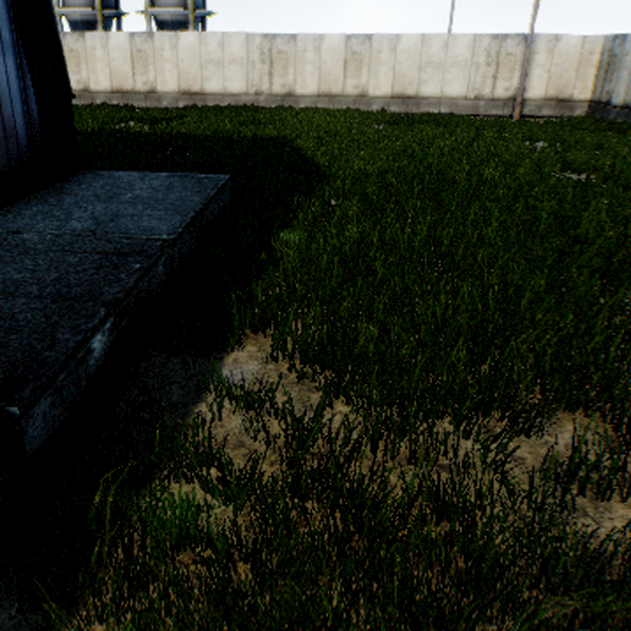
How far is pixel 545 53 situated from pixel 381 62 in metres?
7.64

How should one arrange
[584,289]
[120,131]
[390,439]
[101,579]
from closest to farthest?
[101,579] < [390,439] < [584,289] < [120,131]

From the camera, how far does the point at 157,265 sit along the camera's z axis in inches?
269

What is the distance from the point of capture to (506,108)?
28.6 metres

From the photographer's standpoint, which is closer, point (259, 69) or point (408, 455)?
point (408, 455)

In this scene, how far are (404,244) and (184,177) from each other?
4973mm

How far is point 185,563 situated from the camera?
142 inches

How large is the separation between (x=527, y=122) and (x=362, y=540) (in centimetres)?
2370

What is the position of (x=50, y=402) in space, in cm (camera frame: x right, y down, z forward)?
(-211, 68, 431)

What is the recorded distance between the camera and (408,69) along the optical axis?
91.9ft

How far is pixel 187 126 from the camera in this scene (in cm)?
2064

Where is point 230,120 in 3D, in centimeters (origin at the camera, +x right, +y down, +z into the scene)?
(-355, -798, 2245)

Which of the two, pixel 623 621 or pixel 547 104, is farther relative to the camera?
pixel 547 104

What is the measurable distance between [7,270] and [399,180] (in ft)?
30.4

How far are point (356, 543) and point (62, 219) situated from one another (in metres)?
6.52

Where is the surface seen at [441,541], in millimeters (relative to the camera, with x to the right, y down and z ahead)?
(766, 1405, 3674)

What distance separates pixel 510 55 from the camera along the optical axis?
90.6 ft

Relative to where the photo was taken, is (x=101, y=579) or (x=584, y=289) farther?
(x=584, y=289)

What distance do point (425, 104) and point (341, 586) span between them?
93.6 ft

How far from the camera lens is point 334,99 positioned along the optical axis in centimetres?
2866

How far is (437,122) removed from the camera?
25.0m

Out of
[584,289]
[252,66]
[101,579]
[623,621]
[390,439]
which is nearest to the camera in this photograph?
[101,579]

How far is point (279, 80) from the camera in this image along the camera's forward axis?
28.4 m
